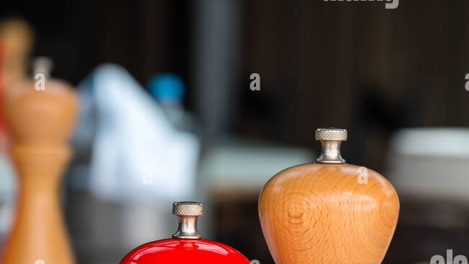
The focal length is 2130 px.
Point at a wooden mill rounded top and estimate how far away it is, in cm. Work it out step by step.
Pixel: (328, 214)
Edges: (259, 216), (397, 211)
Apparent size = √((397 − 259)² + (216 − 211)²) = 138 px
Real size ≈ 4.9 cm
Distance = focal length × real size / apparent size = 2130 × 4.9 / 138 = 75.6 cm
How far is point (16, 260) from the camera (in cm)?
138.3
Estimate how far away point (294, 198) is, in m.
0.759
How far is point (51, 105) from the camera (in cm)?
133.3
